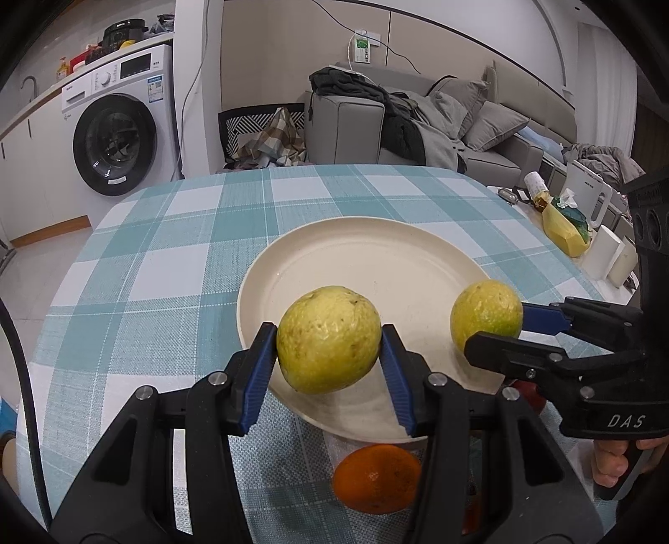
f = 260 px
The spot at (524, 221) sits thirty-five centimetres from the camera.
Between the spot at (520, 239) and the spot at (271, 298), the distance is thirty-five centimetres.
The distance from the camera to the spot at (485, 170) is one hundred five centimetres.
